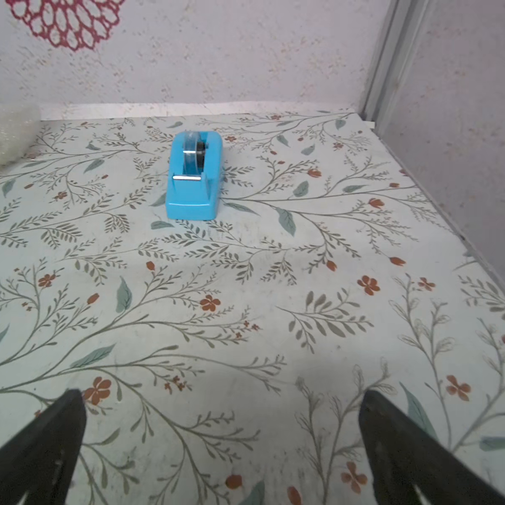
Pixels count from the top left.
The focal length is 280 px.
To bring the tool in line with the blue tape dispenser, nudge it left.
